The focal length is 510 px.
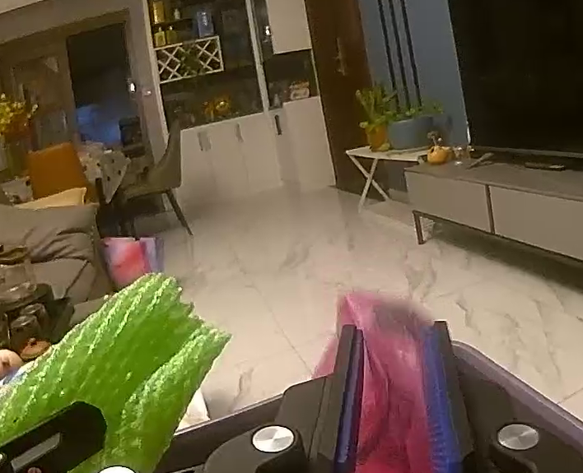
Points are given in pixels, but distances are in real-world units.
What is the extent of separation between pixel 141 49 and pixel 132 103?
0.539 metres

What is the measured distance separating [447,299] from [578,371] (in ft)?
2.234

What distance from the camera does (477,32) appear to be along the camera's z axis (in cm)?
187.5

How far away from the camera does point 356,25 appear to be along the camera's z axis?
3466mm

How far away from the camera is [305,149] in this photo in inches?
180.76

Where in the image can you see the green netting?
(121, 364)

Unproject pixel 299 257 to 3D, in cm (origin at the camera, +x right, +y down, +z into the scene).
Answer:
(4.1, 10.9, 272.4)

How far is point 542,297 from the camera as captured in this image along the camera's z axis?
1.558m

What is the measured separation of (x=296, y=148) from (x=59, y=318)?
3680 millimetres

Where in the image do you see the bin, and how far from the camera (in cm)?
(548,412), 22.4 cm

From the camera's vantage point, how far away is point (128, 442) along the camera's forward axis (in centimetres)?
15.9

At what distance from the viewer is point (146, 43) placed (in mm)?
4718

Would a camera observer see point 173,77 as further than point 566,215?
Yes

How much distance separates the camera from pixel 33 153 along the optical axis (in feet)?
9.609

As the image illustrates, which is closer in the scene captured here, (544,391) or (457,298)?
(544,391)

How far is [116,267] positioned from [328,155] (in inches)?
109.12

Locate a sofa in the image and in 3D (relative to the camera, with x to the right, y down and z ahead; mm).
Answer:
(82,276), at (-800, 154, 1818)

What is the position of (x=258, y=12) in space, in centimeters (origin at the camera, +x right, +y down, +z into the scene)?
(-38.3, -216.0, 462.9)

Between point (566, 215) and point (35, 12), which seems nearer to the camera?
point (566, 215)

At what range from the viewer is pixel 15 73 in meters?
4.529
